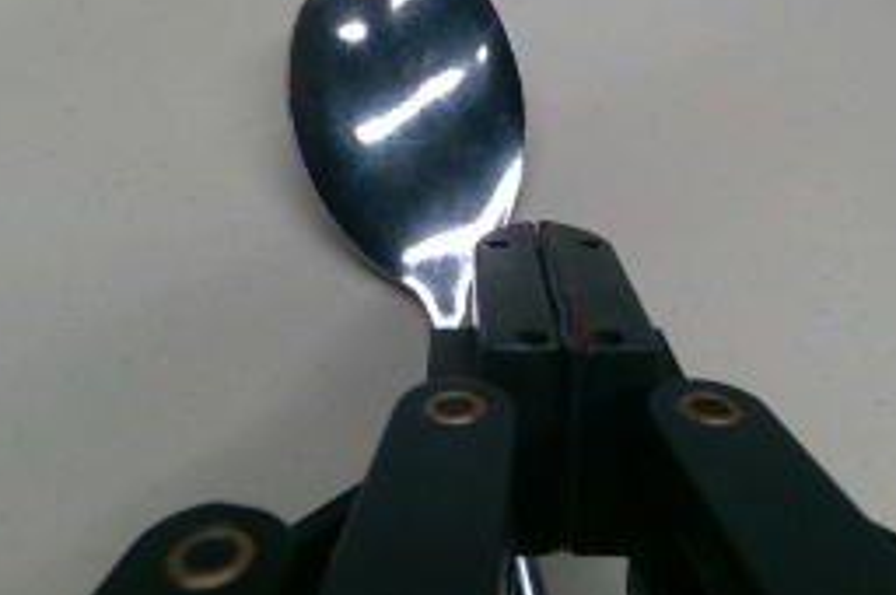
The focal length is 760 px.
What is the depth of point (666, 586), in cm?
7.1
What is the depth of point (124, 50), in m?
0.127
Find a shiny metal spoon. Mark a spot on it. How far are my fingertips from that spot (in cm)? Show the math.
Where the fingertips would meet: pixel (527, 302), depth ≈ 11.4 cm
Shiny metal spoon: pixel (404, 75), depth ≈ 10.1 cm
Forward = object depth − fingertip depth = 10.1 − 11.4 = -1.3 cm
Right of the fingertips ≈ -1.7 cm
Down from the fingertips ≈ -3.1 cm
Total distance = √(forward² + right² + down²) = √((-1.3)² + (-1.7)² + (-3.1)²) = 3.8 cm
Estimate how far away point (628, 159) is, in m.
0.129
